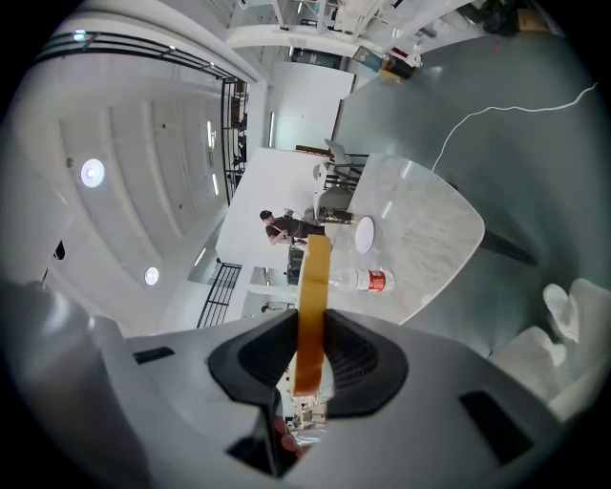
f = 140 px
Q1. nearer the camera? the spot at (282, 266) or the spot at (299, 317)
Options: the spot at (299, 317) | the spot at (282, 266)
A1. the spot at (299, 317)

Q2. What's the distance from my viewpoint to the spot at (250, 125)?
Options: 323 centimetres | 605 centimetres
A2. 323 centimetres

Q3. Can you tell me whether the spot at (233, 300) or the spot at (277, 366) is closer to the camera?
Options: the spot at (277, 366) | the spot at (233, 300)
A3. the spot at (277, 366)

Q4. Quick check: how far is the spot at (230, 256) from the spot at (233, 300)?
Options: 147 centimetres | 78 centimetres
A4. 147 centimetres

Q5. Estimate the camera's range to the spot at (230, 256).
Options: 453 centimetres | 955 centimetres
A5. 453 centimetres

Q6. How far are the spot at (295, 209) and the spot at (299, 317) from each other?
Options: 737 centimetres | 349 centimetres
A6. 349 centimetres

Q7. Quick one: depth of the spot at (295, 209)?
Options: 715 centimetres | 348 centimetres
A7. 348 centimetres

